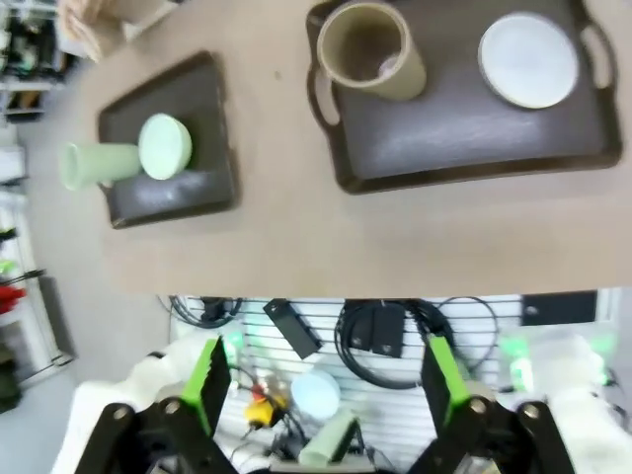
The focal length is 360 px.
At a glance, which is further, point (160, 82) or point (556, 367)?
point (160, 82)

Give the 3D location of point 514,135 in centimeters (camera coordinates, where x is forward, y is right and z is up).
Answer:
(38.8, 24.8, 13.6)

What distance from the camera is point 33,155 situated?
2.644 meters

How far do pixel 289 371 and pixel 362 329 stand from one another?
24.3 cm

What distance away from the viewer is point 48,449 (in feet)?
8.721

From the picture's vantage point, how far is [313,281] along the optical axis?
565 mm

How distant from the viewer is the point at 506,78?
36.0cm

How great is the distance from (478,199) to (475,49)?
198 mm

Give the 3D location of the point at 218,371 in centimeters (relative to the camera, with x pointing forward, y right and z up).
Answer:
(12.6, -3.7, -4.8)

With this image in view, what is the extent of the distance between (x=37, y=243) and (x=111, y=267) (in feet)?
10.458

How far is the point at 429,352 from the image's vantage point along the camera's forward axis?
12.6 cm

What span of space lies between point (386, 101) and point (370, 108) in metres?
0.024

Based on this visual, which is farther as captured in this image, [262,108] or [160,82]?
[160,82]

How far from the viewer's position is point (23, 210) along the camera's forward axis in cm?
288.7

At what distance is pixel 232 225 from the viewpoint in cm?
61.0

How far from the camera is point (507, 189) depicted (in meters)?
0.411

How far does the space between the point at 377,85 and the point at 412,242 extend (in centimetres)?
24.2

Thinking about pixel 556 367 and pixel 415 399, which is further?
pixel 415 399

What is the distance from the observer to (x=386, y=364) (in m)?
0.704

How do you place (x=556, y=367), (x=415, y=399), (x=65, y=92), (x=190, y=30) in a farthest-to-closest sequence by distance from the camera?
(x=65, y=92)
(x=415, y=399)
(x=190, y=30)
(x=556, y=367)

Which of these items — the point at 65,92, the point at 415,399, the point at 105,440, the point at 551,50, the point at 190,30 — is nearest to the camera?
the point at 105,440

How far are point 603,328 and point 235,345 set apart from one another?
81.7 cm

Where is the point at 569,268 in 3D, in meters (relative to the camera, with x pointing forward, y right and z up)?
(0.393, 0.335, -0.031)
